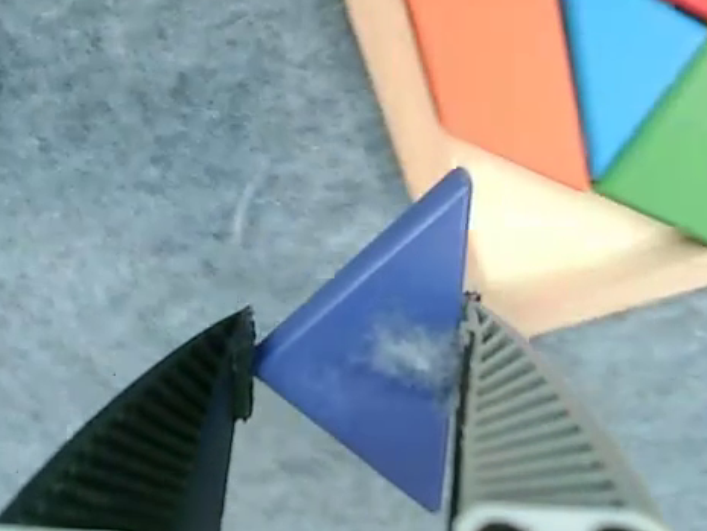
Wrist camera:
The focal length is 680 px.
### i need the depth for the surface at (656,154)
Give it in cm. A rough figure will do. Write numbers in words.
Fourteen centimetres.

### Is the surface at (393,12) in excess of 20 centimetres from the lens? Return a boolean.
False

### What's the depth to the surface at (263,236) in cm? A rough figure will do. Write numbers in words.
Sixteen centimetres.

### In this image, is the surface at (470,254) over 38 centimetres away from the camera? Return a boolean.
False

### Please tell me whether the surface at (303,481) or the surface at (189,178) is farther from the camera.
The surface at (303,481).

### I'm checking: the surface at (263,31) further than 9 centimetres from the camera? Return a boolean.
True

